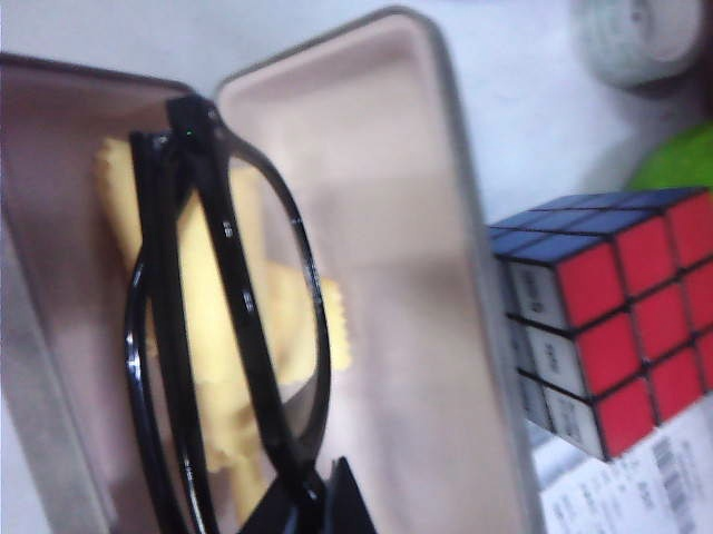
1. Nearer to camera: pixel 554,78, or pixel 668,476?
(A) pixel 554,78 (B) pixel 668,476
A
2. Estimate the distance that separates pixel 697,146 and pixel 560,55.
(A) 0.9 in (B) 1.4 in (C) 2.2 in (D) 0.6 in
C
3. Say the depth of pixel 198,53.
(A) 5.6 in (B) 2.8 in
A
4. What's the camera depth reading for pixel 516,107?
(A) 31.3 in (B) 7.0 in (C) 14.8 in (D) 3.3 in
B
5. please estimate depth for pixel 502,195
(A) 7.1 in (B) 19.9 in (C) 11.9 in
A
